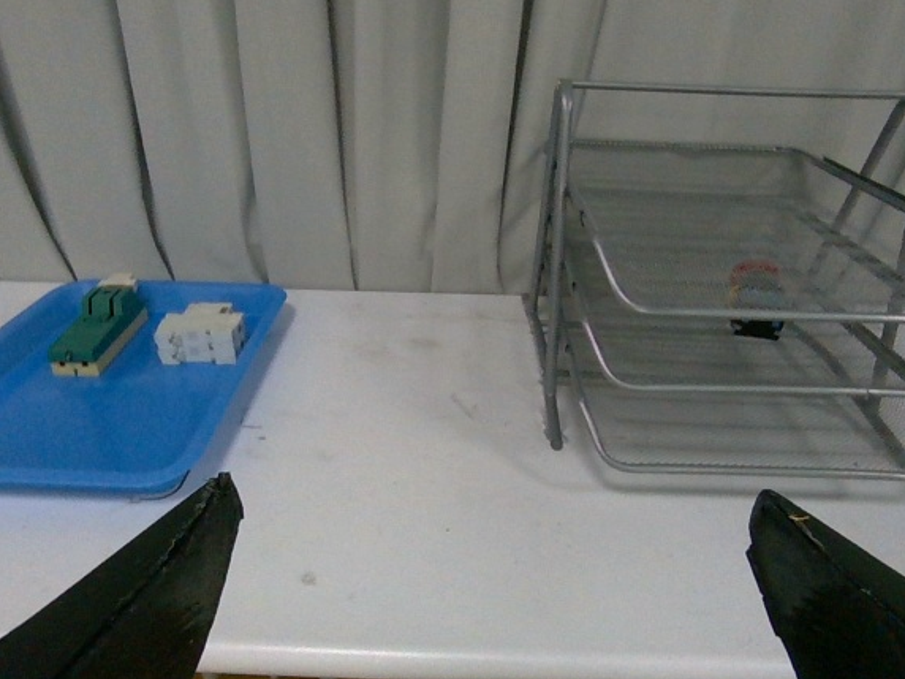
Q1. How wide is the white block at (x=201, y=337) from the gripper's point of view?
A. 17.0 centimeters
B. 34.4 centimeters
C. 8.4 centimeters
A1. C.

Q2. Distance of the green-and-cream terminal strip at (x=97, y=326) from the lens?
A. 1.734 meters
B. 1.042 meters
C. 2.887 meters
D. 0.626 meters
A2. D.

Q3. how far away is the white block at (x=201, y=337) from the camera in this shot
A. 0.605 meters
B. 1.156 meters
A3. A.

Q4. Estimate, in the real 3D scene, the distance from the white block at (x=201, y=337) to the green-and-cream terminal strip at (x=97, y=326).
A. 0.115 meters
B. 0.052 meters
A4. A.

